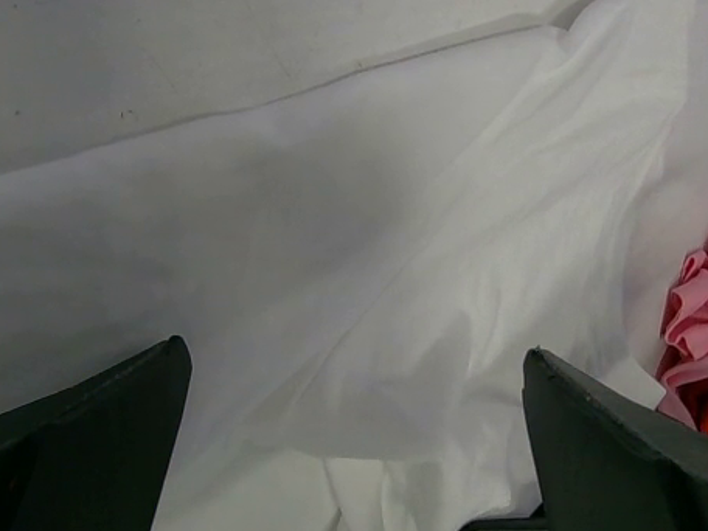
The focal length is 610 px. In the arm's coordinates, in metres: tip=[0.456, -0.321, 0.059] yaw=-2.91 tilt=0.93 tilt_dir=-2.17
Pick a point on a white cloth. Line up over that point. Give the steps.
White cloth: at (360, 244)
Spot straight below the gripper: (266, 318)
Offset right in the picture ≈ 0.035 m
Offset up in the picture ≈ 0.016 m
Picture right, in the arm's axes = (cos(yaw), sin(yaw)) = (cos(-2.91), sin(-2.91)) = (-0.973, -0.230)
Picture up, in the arm's axes = (-sin(yaw), cos(yaw)) = (0.230, -0.973)
Move = offset right * picture right + offset up * picture up = 0.035 * (-0.973, -0.230) + 0.016 * (0.230, -0.973) = (-0.030, -0.024) m
New position = tip + move = (0.456, -0.321) + (-0.030, -0.024) = (0.426, -0.345) m
Length of the move = sqrt((-0.030)^2 + (-0.024)^2) = 0.038 m
Lined up before moving (within 0.02 m)? 0.038 >= 0.02, so no
